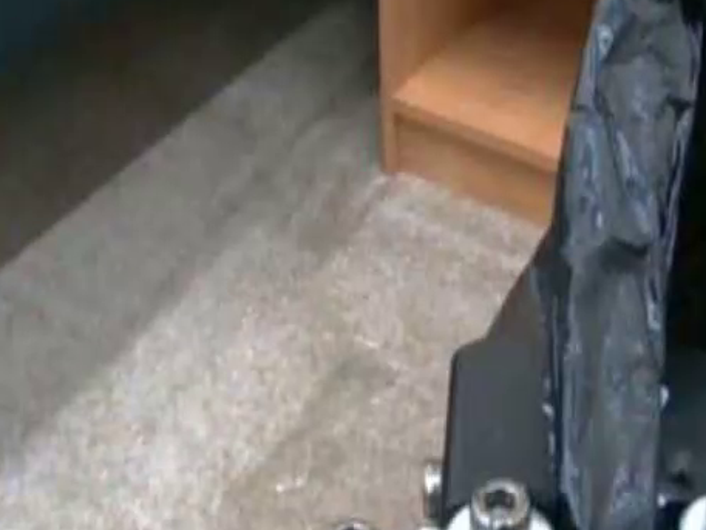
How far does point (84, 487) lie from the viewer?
55.3 cm

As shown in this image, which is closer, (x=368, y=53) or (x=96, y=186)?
(x=96, y=186)

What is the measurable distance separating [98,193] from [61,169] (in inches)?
2.22

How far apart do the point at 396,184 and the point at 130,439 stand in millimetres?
321

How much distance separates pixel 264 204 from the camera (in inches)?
30.11

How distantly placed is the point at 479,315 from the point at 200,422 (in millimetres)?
234

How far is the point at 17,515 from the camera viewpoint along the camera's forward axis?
1.779 feet

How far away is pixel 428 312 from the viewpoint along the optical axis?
2.136ft

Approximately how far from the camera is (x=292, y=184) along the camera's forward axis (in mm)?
783

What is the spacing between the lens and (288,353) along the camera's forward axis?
2.058 ft

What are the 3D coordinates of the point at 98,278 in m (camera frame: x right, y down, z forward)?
(-0.213, 0.011, 0.703)

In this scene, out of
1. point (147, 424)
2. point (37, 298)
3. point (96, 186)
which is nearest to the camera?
point (147, 424)

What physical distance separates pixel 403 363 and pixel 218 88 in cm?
41.3

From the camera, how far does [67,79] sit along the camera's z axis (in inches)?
36.97

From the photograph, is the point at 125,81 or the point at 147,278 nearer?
the point at 147,278

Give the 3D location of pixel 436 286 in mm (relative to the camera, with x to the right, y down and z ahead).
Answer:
(75, 15, 671)

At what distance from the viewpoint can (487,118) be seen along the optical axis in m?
0.72

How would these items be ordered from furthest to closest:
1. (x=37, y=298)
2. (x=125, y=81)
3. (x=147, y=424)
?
(x=125, y=81), (x=37, y=298), (x=147, y=424)

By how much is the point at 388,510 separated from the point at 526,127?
0.32 meters

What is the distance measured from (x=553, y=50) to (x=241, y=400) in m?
0.44

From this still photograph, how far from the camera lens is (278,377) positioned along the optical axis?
61.0 centimetres

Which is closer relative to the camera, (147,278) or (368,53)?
(147,278)

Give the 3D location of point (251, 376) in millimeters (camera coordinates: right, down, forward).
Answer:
(-76, 66, 614)
